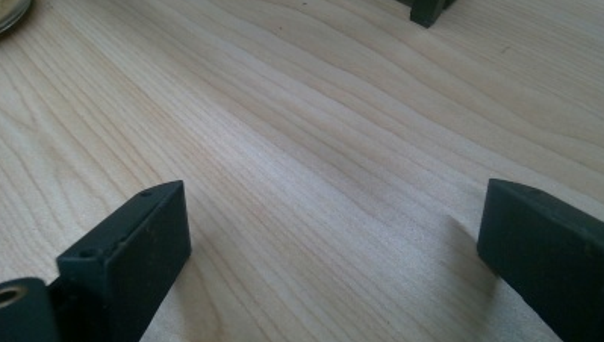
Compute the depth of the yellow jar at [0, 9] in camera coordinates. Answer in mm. Around 124 mm.
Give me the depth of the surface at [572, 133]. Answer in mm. Estimated at 102 mm.
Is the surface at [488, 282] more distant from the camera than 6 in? No.
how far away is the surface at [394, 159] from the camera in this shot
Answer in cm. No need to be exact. Approximately 10 cm.
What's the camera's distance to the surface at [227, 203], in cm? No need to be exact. About 9 cm.
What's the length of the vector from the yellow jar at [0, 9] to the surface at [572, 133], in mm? 206 mm or so.
